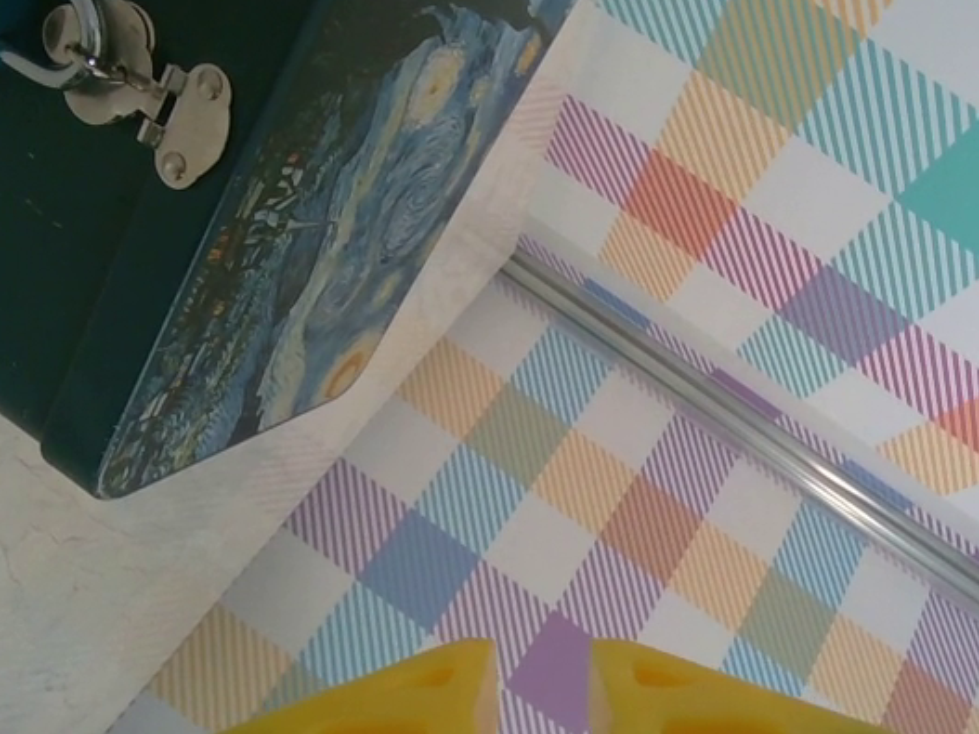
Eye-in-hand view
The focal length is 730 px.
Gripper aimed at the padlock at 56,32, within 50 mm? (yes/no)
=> No.
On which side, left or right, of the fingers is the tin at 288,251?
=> left
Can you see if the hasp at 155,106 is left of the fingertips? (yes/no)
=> Yes.
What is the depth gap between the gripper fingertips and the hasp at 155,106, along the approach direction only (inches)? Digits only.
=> 2.8
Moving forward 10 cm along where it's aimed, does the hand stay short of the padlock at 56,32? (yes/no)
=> No.
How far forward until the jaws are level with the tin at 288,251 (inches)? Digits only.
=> 3.7
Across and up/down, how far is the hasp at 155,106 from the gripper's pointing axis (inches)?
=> left: 2.7, up: 2.5
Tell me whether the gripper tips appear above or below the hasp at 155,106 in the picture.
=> Below.
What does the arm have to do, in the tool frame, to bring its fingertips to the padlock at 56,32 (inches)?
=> left: 3.4, up: 3.0, forward: 3.0
